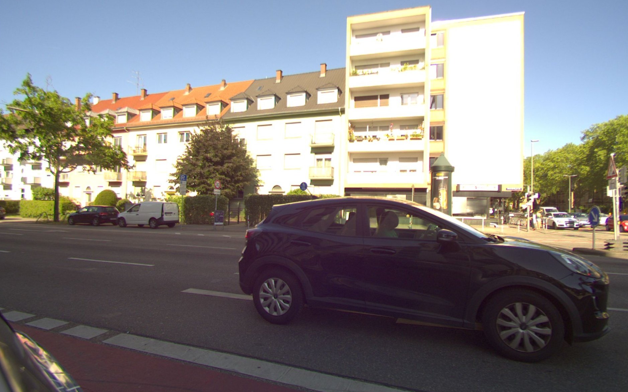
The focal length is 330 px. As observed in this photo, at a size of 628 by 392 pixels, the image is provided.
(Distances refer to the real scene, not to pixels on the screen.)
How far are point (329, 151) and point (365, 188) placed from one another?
4923 mm

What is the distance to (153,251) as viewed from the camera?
10318 millimetres

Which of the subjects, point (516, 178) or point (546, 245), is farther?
point (516, 178)

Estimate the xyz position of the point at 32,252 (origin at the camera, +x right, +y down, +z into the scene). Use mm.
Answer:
(-8629, 1684, 10196)

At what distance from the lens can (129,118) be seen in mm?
41118

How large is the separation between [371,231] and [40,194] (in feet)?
166

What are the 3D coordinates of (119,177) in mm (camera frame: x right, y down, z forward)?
(-23262, -2190, 39728)

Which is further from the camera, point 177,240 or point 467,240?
point 177,240

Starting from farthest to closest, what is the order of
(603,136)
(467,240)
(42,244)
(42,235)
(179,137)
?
(603,136)
(179,137)
(42,235)
(42,244)
(467,240)

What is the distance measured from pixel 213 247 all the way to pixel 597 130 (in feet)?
298

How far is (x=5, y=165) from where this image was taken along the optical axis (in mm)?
46764

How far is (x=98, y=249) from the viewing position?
10696 millimetres

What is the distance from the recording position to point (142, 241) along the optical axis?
44.3 feet

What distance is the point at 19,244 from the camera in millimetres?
12217

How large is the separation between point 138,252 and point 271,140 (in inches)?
937

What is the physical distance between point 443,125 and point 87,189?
42.7 m

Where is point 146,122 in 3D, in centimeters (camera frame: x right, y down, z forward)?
(-2000, -859, 3974)

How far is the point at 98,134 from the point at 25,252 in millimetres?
18876

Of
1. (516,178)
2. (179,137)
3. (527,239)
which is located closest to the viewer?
(527,239)

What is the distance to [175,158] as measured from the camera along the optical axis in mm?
37256

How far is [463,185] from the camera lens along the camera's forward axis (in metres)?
29.5

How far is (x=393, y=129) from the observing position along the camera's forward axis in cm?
2962

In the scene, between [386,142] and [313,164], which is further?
[313,164]
